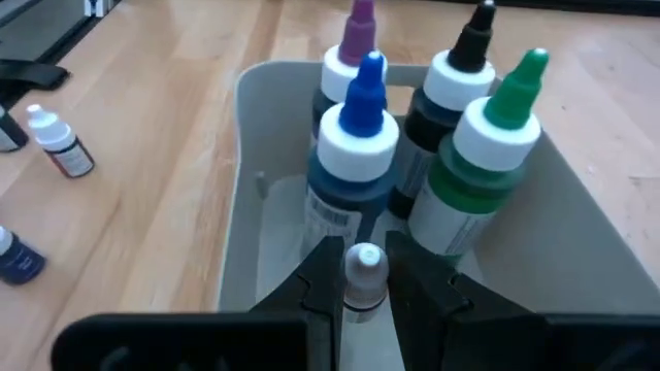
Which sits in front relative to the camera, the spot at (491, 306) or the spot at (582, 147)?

The spot at (491, 306).

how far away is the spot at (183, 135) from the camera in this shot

9.6 inches.

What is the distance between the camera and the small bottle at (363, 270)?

3.8 inches.

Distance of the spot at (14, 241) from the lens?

6.2 inches.

